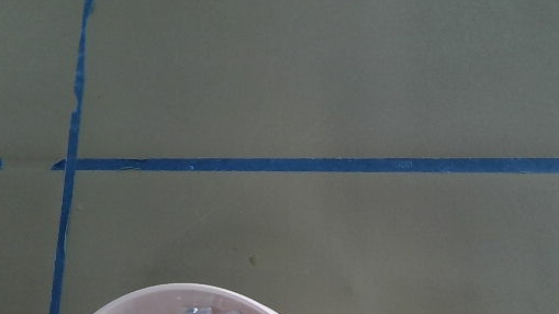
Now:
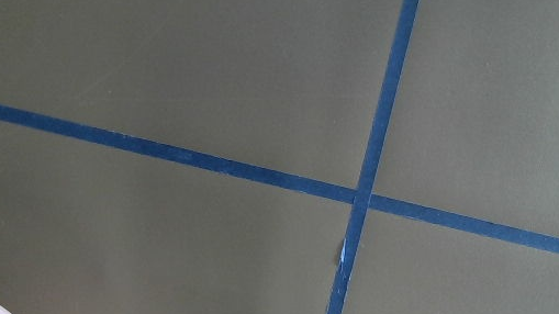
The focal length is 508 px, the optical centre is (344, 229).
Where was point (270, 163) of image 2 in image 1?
[487, 152]
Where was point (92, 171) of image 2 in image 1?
[327, 197]
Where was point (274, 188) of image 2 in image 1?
[496, 175]
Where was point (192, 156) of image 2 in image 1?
[412, 163]
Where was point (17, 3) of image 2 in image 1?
[246, 75]
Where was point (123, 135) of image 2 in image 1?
[348, 159]
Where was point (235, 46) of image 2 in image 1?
[433, 58]
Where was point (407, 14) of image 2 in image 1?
out of view
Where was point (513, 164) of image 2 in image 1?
out of view
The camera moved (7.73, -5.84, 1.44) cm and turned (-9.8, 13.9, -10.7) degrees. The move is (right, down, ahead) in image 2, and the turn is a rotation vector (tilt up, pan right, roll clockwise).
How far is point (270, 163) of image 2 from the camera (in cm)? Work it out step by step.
Same point in image 1: (487, 152)
Lens distortion: small
With the camera's turn undone = (487, 152) rotated by (9.8, -13.9, 10.7) degrees = (383, 82)
Shift in x = 383 − 270 = 113 px
Pixels from centre = 383 − 344 = 39 px
Depth = (focal length × move right − pixels from centre × move ahead) / shift = (508 × 7.73 − 39 × 1.44) / 113 = (3926.84 − 56.16) / 113 = 3870.68 / 113 = 34.3 cm
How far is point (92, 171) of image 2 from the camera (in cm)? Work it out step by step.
Same point in image 1: (327, 197)
Lens distortion: small
With the camera's turn undone = (327, 197) rotated by (9.8, -13.9, 10.7) degrees = (214, 90)
Shift in x = 214 − 92 = 122 px
Pixels from centre = 214 − 344 = -130 px
Depth = (focal length × move right − pixels from centre × move ahead) / shift = (508 × 7.73 − (-130) × 1.44) / 122 = (3926.84 − (-187.2)) / 122 = 4114.04 / 122 = 33.7 cm
